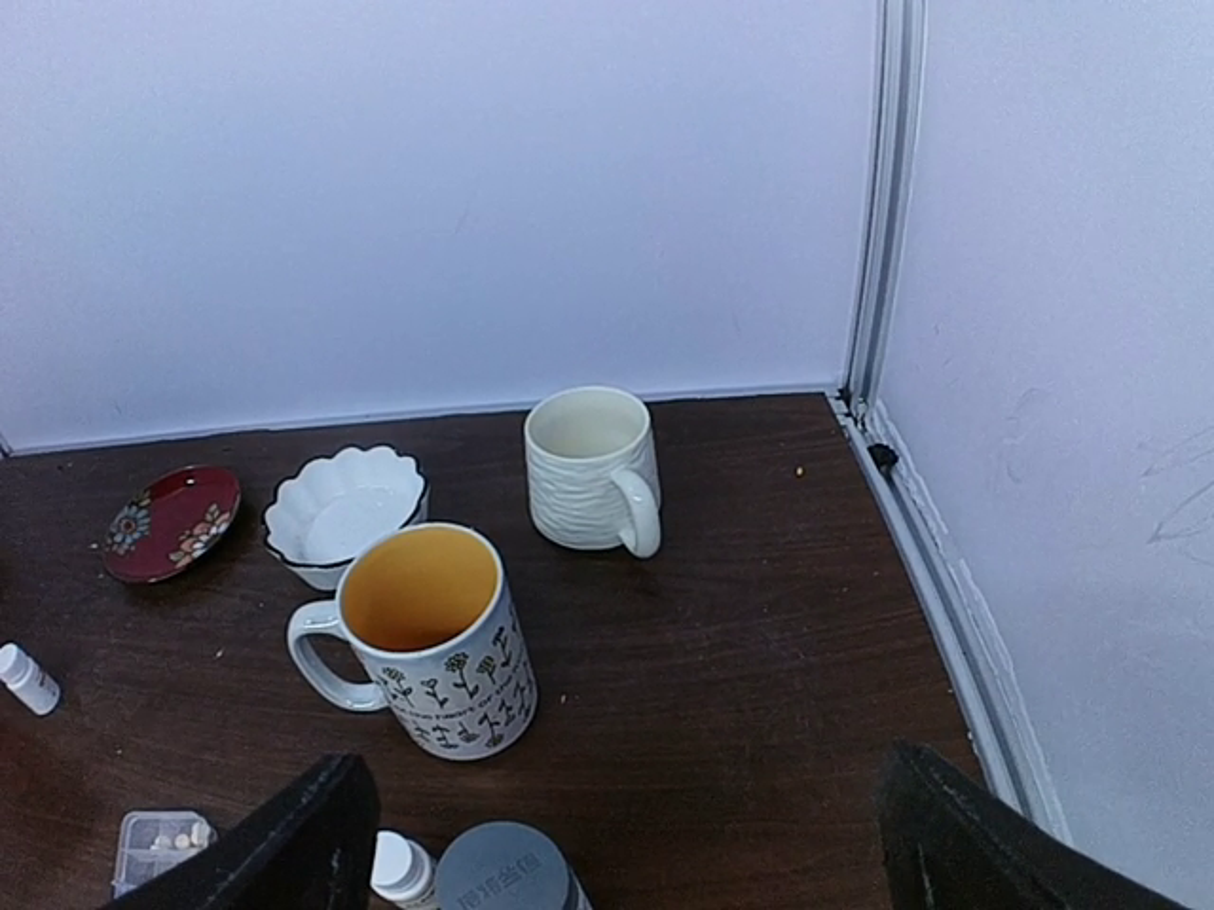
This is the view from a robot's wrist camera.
1. If a radar at the camera scanned the scene, which of the ribbed white mug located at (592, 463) or the white bottle located at (403, 871) would give the longer echo delay? Format: JSON
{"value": "the ribbed white mug"}
2. If the ribbed white mug and the white bottle located at (403, 871) swapped places, on which side of the ribbed white mug would the white bottle located at (403, 871) then be in the image, right or left? Format: JSON
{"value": "right"}
3. If the rule is 'grab the ribbed white mug unless it is farther from the camera than the white bottle located at (403, 871)', should the ribbed white mug be grabbed? Format: JSON
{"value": "no"}
4. If the robot shifts sideways to the camera's left, does it go away from or toward the white bottle located at (403, 871)? Format: JSON
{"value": "toward"}
